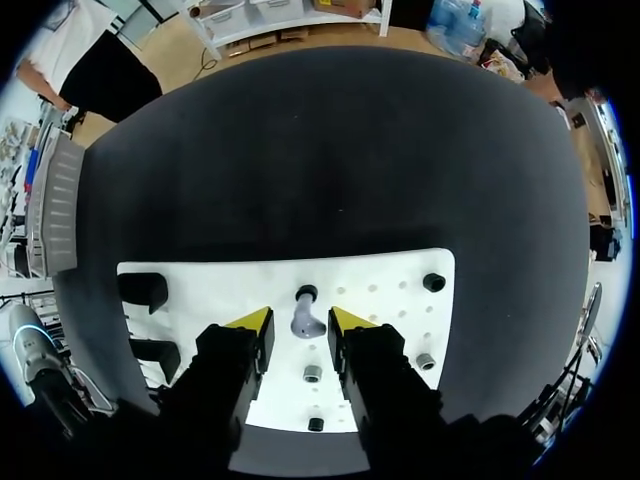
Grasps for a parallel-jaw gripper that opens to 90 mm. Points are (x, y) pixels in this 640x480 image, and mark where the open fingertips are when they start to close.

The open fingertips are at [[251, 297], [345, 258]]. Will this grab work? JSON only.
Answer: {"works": false, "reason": "slips"}

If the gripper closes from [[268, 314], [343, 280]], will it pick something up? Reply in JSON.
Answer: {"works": true}

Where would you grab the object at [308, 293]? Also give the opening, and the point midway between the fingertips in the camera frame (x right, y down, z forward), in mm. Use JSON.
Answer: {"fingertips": [[280, 313], [338, 297]], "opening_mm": 36, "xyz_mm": [0, 42, 118]}

